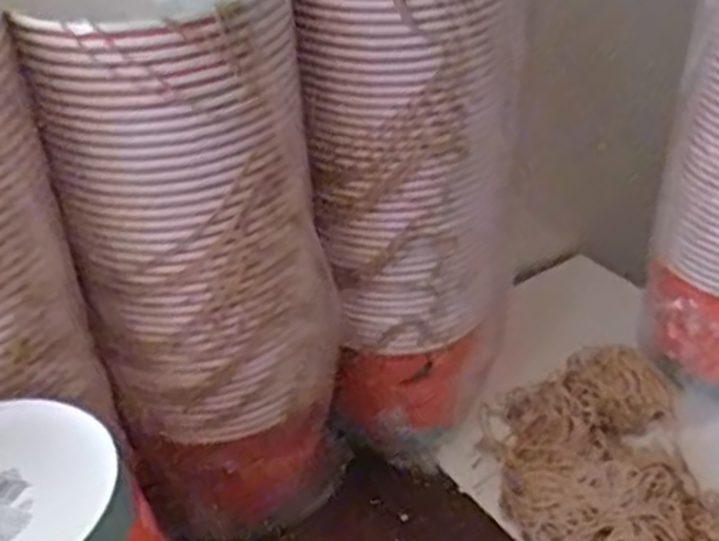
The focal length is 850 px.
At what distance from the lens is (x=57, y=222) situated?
50.1 cm

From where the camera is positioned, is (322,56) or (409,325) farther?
(409,325)

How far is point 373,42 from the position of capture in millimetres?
526

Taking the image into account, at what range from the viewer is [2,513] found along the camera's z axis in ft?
1.358

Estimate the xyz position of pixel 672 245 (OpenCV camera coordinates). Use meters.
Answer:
(0.269, -0.021, 0.723)

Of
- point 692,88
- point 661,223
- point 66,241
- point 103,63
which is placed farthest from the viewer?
point 661,223

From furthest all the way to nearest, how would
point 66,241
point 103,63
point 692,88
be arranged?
point 692,88, point 66,241, point 103,63

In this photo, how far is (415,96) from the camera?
0.544 metres

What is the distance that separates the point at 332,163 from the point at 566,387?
32.5 centimetres

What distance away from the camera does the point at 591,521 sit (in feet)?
2.113

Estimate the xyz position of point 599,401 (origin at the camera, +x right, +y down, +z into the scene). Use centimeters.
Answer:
(21.4, 11.6, 75.3)

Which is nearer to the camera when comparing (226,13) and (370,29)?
(226,13)

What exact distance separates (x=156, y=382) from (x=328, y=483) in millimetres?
182

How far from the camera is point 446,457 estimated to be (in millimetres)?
756

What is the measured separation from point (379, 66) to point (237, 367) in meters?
0.218

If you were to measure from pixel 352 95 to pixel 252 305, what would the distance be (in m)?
0.151

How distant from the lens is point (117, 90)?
453 millimetres

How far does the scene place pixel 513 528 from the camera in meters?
0.687

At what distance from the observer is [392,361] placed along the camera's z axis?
681 millimetres

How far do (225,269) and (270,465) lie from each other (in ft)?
0.674

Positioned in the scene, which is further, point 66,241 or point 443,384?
point 443,384

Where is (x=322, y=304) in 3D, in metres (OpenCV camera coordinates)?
(-0.026, 0.024, 0.609)

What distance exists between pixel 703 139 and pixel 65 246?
19.08 inches
